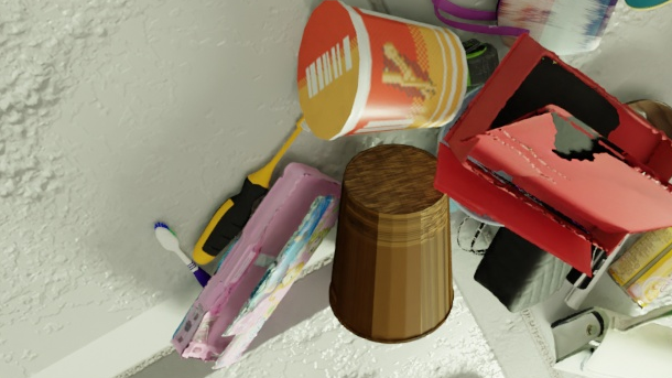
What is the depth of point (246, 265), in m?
0.987
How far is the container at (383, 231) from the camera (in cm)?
101.0
